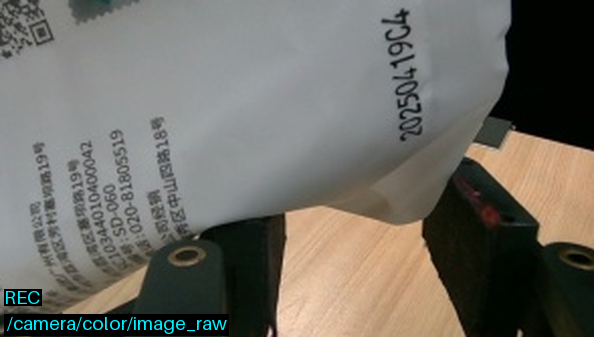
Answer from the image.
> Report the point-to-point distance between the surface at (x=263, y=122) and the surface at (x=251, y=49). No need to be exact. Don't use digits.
fourteen millimetres
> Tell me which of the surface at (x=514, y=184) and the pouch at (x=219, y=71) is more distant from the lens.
the surface at (x=514, y=184)
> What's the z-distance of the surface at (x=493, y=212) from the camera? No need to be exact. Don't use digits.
seventy-four millimetres
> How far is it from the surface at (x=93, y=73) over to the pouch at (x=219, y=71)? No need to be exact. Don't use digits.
twenty-seven millimetres
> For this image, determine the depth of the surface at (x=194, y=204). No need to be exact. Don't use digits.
seventy-nine millimetres
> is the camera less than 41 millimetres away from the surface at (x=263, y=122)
nope
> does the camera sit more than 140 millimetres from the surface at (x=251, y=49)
nope
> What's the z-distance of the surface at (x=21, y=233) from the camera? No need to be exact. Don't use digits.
ninety-three millimetres
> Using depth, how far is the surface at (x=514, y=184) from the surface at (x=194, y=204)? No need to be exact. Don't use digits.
two hundred seventy-one millimetres
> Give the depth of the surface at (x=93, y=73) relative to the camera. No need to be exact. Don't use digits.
ninety millimetres
